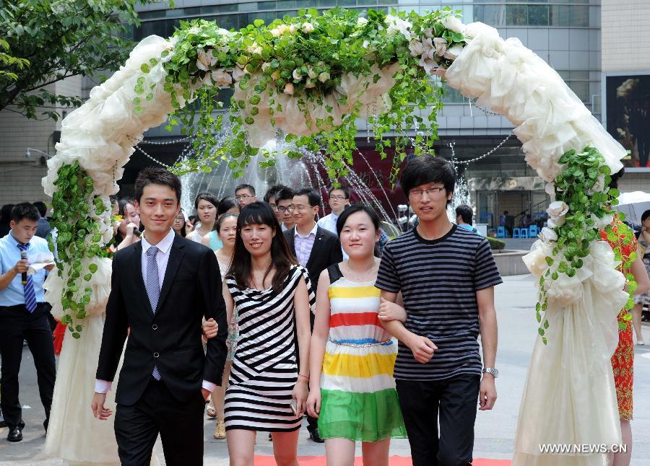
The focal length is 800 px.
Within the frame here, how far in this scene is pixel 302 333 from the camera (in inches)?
182

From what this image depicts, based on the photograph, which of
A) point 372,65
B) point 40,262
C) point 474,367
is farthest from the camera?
point 40,262

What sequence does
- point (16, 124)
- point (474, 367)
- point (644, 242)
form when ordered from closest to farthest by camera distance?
point (474, 367), point (644, 242), point (16, 124)

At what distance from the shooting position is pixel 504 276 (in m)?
22.2

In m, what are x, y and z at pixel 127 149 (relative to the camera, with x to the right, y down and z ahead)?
(-1.33, -0.56, 5.41)

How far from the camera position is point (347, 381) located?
4.41 m

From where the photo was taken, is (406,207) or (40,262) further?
(406,207)

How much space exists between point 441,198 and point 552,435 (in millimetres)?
1476

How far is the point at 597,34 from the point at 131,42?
2645cm

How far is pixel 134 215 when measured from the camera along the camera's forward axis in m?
8.48

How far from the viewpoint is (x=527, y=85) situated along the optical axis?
455 centimetres

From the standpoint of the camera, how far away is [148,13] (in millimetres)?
35156

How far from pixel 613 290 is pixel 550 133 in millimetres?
936

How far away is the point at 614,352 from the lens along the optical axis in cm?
488

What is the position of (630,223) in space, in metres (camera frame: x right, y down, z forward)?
(3.24, -0.10, 8.51)

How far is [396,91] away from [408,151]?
25.9 meters

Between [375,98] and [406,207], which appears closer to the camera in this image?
[375,98]

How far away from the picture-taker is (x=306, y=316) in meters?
4.66

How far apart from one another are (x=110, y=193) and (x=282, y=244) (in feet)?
4.47

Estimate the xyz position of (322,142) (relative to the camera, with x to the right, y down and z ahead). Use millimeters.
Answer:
(-19, -688, 6090)

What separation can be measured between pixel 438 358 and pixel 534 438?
863 millimetres

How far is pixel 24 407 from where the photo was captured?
26.1 feet
